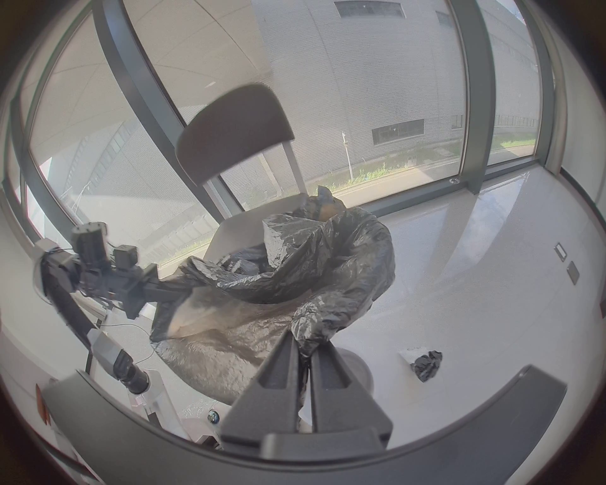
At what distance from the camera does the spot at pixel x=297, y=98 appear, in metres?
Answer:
0.543
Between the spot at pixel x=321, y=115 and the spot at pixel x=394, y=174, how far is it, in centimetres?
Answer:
55.0
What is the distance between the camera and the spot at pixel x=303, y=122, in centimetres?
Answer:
62.1
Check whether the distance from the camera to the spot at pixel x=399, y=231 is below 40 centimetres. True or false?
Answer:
false
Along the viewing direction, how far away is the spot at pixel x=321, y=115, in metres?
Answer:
0.607
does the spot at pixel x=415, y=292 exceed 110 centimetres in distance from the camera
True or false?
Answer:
false
